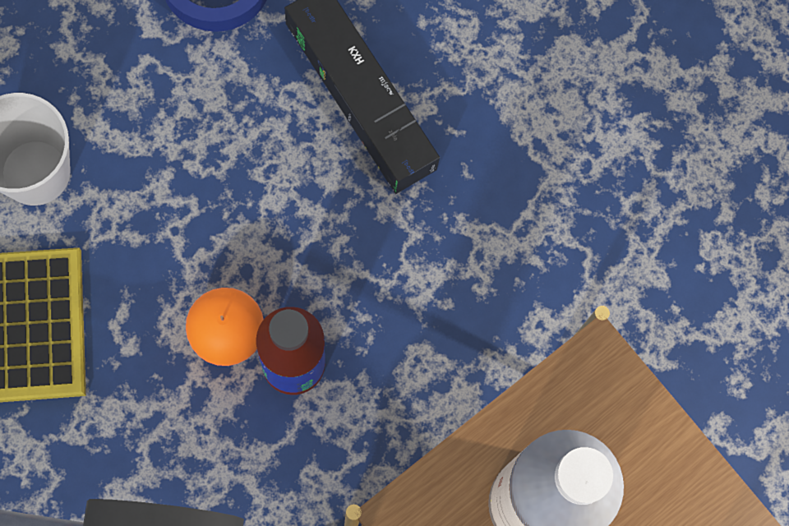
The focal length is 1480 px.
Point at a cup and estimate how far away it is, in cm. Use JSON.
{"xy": [32, 149], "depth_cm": 133.0}
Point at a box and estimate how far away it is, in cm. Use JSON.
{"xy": [362, 91], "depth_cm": 131.8}
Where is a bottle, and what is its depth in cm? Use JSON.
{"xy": [558, 483], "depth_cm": 80.9}
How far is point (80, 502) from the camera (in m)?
1.26
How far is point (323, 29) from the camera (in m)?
1.33
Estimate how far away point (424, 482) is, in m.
1.00
